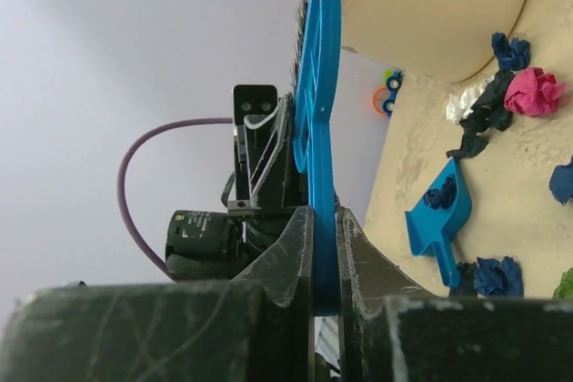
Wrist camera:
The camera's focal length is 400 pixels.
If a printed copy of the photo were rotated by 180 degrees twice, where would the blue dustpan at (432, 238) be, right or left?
Right

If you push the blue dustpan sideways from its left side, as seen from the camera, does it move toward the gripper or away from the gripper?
Away from the gripper

